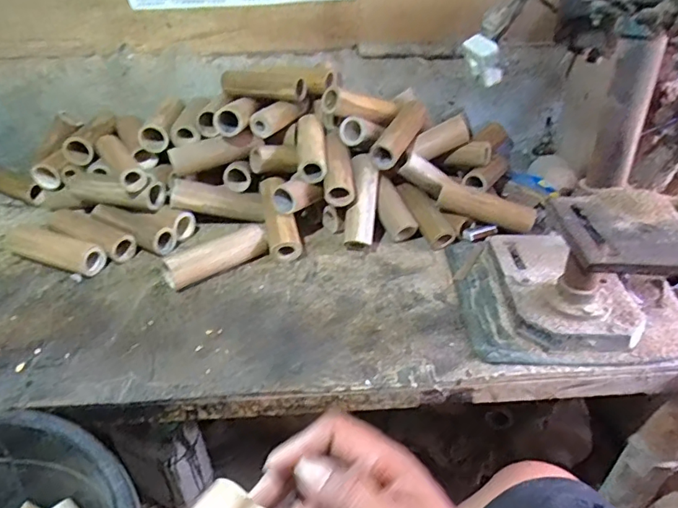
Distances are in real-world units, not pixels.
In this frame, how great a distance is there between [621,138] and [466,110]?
0.594m

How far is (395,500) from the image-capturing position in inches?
10.26

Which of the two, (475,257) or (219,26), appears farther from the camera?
(219,26)

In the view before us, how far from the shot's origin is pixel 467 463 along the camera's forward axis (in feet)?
3.425

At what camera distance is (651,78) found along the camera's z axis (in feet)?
1.813

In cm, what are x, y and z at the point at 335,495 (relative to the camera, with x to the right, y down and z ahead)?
(-0.2, 12.9, 26.3)

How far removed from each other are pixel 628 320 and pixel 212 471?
0.858 m

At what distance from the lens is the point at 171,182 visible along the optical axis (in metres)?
0.999

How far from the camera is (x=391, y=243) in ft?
3.143

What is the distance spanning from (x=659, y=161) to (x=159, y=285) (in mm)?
867

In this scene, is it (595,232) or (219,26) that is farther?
(219,26)

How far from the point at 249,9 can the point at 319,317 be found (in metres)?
0.673

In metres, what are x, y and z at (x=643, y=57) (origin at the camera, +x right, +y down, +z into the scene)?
(0.318, -0.206, 0.514)

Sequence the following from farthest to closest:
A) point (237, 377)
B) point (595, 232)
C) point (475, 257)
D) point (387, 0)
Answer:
point (387, 0), point (475, 257), point (237, 377), point (595, 232)

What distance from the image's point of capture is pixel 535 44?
3.428 feet

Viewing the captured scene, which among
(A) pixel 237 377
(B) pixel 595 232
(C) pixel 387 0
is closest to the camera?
(B) pixel 595 232

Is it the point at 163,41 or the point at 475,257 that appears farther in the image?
the point at 163,41

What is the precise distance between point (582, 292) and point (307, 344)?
15.75 inches

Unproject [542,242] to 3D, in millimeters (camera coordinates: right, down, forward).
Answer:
(356, -21, 861)

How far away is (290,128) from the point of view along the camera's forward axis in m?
1.017

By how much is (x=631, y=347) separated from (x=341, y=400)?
0.405 metres

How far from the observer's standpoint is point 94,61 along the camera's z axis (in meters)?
1.097

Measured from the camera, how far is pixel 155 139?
0.957m
